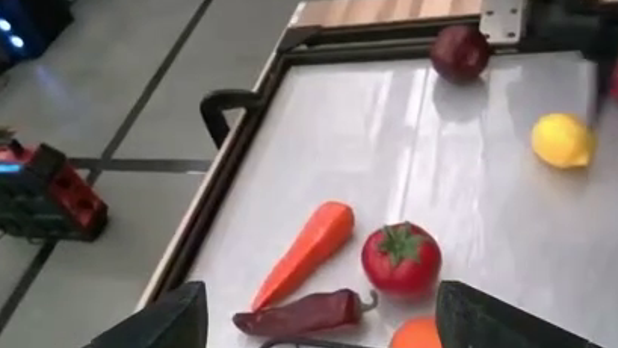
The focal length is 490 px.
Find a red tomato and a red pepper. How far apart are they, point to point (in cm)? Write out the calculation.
Red tomato: at (401, 256), depth ≈ 42.5 cm
Red pepper: at (321, 312), depth ≈ 44.4 cm
Gap across the image ≈ 8.6 cm
Depth gap = 44.4 − 42.5 = 1.9 cm
Total distance = √(gap across the image² + depth gap²) = √(8.6² + 1.9²) = 8.8 cm
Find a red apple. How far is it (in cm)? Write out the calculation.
Pixel: (461, 49)
Edges: (440, 32), (480, 73)
Size in pixels = √((480 − 440)² + (73 − 32)²) = 57 px
Physical size ≈ 7.1 cm
Depth = focal length × physical size / size in pixels = 490 × 7.1 / 57 = 61.0 cm
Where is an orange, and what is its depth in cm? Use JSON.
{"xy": [414, 339], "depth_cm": 37.0}
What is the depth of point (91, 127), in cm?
242.5
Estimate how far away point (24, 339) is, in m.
1.705
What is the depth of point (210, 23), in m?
2.711
